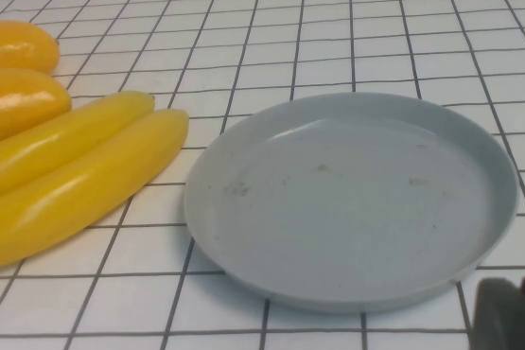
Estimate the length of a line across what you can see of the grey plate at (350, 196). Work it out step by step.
Physical size ~ 18.7 cm
Edges: (184, 202), (516, 202)
Size in pixels = 516 - 184 = 332 px
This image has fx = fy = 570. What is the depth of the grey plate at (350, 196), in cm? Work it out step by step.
Depth = focal length * physical size / size in pixels = 570 * 18.7 / 332 = 32.1 cm
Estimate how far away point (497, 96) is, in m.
0.427
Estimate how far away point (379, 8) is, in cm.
56.4
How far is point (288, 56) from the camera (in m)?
0.506
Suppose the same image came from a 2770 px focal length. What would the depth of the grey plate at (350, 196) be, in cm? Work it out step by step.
Depth = focal length * physical size / size in pixels = 2770 * 18.7 / 332 = 156.0 cm
